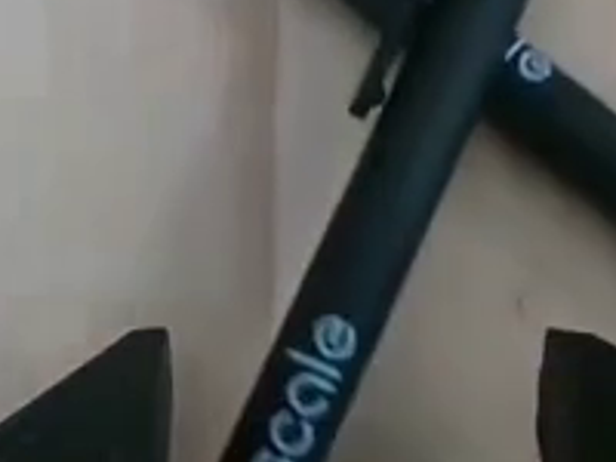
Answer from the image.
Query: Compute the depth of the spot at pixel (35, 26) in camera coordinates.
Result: 128 millimetres.
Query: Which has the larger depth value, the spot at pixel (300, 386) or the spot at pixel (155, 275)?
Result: The spot at pixel (155, 275).
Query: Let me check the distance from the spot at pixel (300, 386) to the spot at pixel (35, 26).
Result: 62 millimetres.
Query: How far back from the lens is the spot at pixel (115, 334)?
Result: 119 millimetres.
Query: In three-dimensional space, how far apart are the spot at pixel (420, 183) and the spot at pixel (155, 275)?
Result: 35 millimetres.
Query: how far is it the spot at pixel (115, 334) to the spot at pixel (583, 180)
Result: 58 millimetres.
